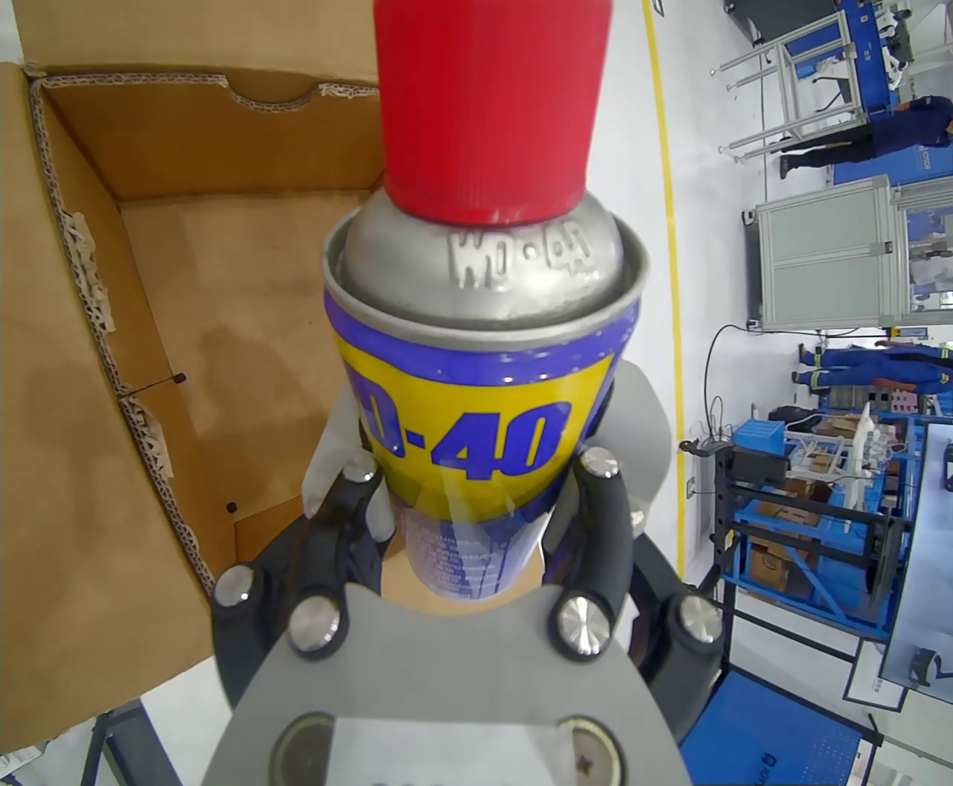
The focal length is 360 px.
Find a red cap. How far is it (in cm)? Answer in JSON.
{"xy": [488, 88], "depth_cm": 4.5}
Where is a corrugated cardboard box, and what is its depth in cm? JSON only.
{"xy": [187, 154], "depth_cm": 23.1}
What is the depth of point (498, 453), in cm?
7.7
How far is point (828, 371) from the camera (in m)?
3.59
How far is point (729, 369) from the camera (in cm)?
256.5
